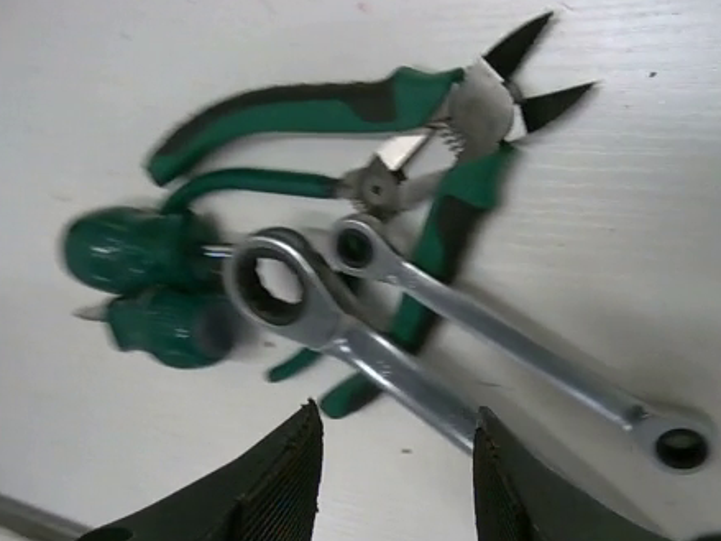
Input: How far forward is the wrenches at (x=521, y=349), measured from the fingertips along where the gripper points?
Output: The wrenches at (x=521, y=349): 5.2 centimetres.
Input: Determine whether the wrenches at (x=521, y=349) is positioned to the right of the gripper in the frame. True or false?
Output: True.
